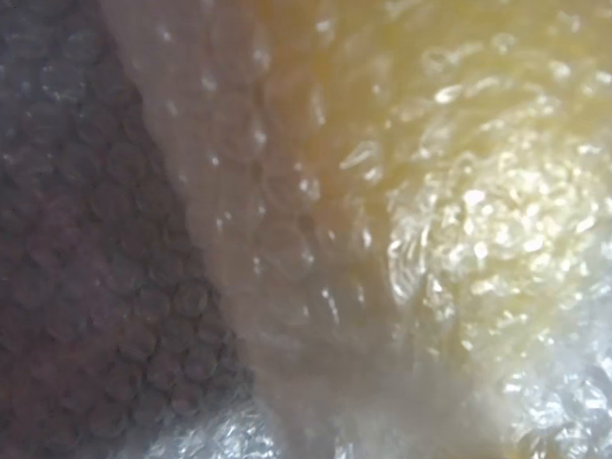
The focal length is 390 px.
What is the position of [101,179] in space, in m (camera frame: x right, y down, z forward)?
(-0.053, -0.012, 0.120)

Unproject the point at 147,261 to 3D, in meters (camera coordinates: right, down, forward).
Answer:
(-0.044, 0.009, 0.124)

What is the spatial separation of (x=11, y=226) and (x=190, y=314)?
0.047 meters

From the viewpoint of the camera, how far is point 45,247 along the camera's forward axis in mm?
118

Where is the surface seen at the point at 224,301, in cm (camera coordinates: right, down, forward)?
(-2.3, 2.1, 12.6)

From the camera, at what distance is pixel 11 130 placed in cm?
11.4

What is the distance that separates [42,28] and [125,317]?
0.234 feet

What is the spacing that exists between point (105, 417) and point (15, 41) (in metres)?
0.095

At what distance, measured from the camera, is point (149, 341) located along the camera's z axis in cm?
12.5

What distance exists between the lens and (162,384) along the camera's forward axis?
127 millimetres

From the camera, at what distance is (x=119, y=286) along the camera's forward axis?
0.402ft

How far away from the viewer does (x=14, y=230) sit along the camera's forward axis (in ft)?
0.380

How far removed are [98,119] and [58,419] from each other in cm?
7.8

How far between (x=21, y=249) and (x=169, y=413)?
5.8 centimetres

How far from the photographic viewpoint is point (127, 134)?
12.0 centimetres

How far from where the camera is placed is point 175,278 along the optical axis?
0.126 m

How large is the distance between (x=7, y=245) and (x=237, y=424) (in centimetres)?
7.9

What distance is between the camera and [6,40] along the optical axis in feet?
0.369
